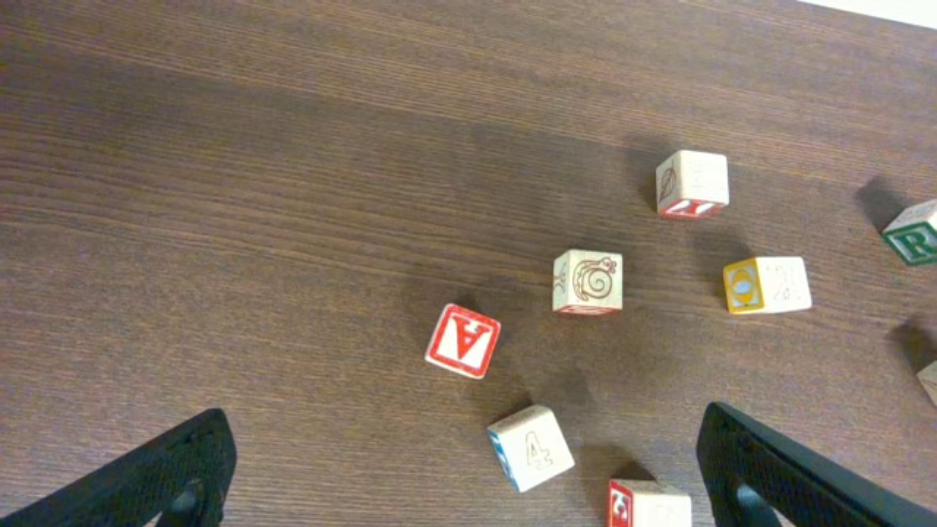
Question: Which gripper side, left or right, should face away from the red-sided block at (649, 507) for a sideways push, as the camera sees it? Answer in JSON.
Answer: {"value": "left"}

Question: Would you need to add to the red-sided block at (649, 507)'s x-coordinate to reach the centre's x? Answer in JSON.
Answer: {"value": "no"}

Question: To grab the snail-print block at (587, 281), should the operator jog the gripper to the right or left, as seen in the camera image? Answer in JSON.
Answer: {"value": "right"}

